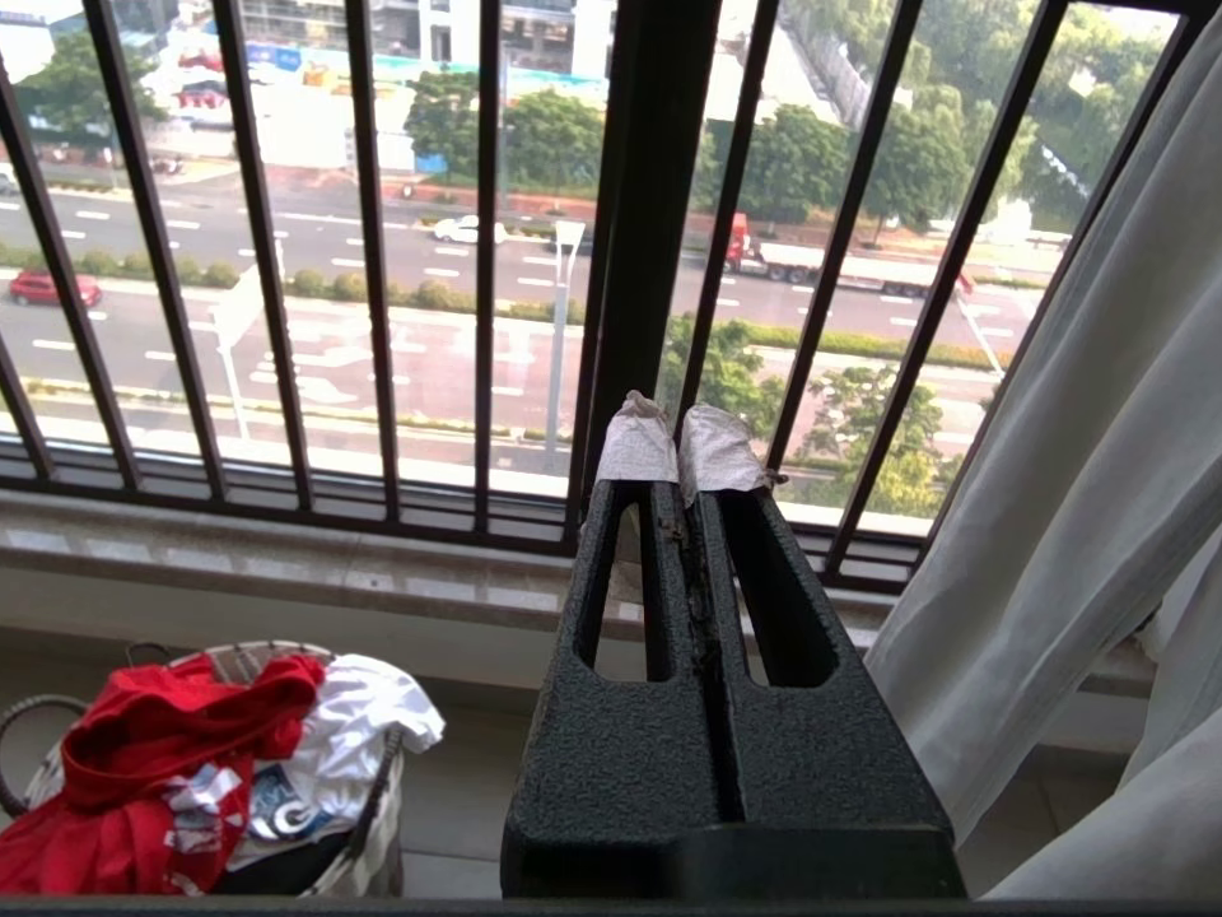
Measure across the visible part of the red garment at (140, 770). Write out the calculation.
Actual span ~ 20.1 cm
Edges: (79, 723), (234, 844)
Span in the image = sqrt((234 - 79)**2 + (844 - 723)**2) = 197 px
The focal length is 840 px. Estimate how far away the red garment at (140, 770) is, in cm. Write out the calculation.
Depth = focal length * actual span / span in the image = 840 * 20.1 / 197 = 85.7 cm
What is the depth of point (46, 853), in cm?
77.9
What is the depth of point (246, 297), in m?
1.026
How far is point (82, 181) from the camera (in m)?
0.935
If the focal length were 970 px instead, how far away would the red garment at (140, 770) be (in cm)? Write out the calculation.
Depth = focal length * actual span / span in the image = 970 * 20.1 / 197 = 99.0 cm
